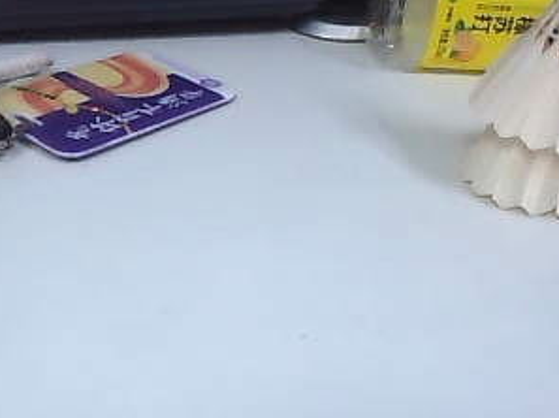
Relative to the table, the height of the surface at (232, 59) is 0.0 in.
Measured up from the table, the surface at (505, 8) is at 1.6 in.
